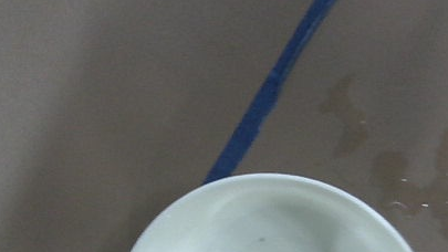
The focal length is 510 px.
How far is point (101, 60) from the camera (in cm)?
24.8
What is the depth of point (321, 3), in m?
0.230
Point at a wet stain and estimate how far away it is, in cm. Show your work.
Position in the image: (337, 104)
Edges: (333, 85), (353, 150)
Apparent size = √((353 − 333)² + (150 − 85)²) = 68 px
Real size ≈ 3.1 cm
Distance = focal length × real size ÷ apparent size = 510 × 3.1 ÷ 68 = 23.2 cm
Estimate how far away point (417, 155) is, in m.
0.229
